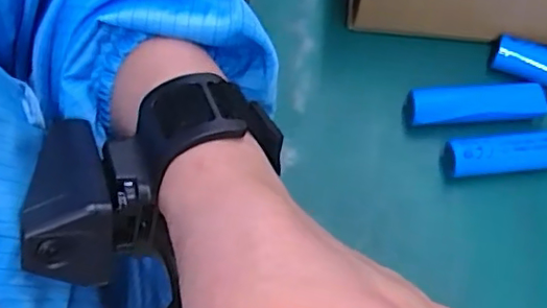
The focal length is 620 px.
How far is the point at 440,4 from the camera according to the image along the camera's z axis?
1.047 feet

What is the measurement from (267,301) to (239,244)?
0.020m

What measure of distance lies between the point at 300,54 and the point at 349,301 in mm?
186

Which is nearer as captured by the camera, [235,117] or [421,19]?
[235,117]

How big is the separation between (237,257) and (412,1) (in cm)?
19.0

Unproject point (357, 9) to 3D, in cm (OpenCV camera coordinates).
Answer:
(4.4, -7.6, 33.1)

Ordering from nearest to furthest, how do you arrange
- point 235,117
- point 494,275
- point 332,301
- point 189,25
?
1. point 332,301
2. point 235,117
3. point 189,25
4. point 494,275

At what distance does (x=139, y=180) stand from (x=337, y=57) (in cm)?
15.5

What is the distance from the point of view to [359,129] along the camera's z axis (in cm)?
32.5

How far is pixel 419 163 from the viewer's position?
32.0 centimetres

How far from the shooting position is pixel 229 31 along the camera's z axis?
25.6cm

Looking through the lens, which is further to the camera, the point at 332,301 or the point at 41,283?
the point at 41,283

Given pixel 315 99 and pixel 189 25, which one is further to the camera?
pixel 315 99

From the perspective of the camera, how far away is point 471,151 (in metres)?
0.300

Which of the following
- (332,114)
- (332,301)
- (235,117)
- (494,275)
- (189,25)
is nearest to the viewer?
(332,301)

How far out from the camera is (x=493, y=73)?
13.20 inches

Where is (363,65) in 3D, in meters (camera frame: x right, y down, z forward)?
(0.049, -0.048, 0.342)

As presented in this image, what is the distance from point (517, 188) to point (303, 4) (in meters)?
0.151

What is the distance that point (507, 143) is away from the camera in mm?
302

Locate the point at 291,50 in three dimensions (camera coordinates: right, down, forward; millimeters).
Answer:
(10, -55, 335)

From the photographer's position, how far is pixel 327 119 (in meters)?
0.325

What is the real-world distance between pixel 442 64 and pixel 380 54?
0.034 meters

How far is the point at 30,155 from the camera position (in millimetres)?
243
